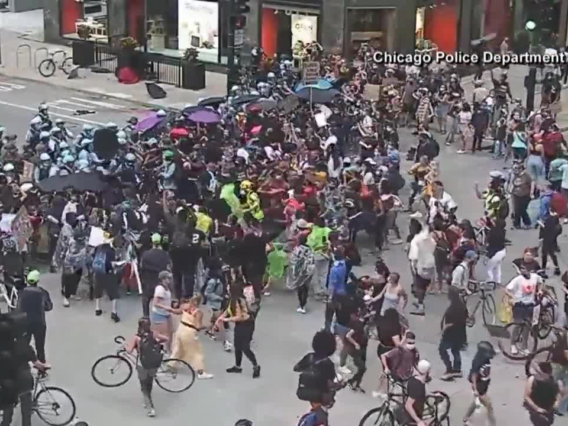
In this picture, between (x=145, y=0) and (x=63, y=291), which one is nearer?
(x=63, y=291)

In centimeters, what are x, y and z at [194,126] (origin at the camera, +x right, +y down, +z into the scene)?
(-201, -194, 2617)

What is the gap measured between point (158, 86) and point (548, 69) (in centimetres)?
1223

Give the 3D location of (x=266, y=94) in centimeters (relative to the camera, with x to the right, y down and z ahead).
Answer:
(-43, -290, 2873)

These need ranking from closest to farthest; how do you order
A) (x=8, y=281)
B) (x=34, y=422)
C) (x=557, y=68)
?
(x=34, y=422), (x=8, y=281), (x=557, y=68)

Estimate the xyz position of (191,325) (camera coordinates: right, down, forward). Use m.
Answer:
(-1.32, 1.61, 16.71)

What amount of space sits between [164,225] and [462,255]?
17.2 ft

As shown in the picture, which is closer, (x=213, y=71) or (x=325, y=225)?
(x=325, y=225)

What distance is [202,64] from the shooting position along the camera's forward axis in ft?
120

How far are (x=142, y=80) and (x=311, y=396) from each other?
24.6 meters

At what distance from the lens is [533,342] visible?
58.7 feet

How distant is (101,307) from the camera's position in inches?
778

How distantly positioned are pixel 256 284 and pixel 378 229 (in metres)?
3.90

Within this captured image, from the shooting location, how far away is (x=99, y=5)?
41785 mm

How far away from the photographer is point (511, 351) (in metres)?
18.0

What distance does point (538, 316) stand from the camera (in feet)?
57.5

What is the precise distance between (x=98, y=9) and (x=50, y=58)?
3.80 m

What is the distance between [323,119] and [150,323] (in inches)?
454

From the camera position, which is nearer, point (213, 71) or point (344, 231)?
point (344, 231)

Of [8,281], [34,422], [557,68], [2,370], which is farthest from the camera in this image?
[557,68]

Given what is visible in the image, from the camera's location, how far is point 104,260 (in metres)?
19.0

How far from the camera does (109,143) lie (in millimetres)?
23547

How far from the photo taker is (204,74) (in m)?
36.7
